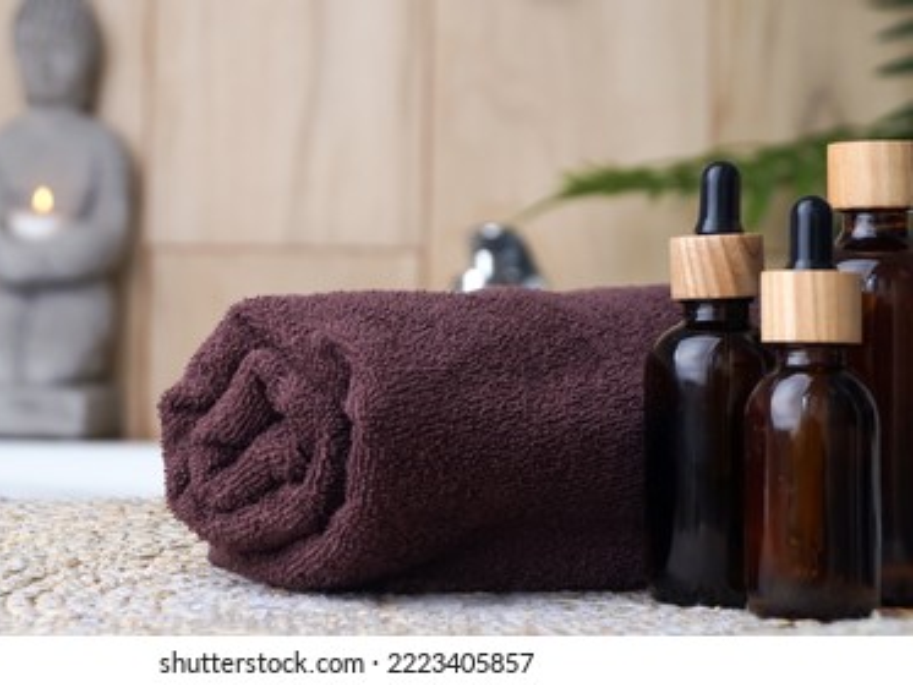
Depth estimate for the chrome faucet, please.
1580 millimetres.

Which one is more in the foreground, the spot at <498, 106> or the amber glass dropper bottle seen at <701, 407>?
The amber glass dropper bottle seen at <701, 407>.

Distance of the spot at <13, 167> from the lens?
1868 millimetres.

Need depth of the wooden bottle cap seen at <715, 265> from the camera.
715 millimetres.

camera to the brown terry cloth towel seen at <419, 439> distance pls
718 millimetres.

Please tell me the depth of the spot at <556, 563> as seen from the camera.
756 millimetres.

Where along the depth axis is the spot at <510, 262>, counting from the camera?
1577 millimetres.

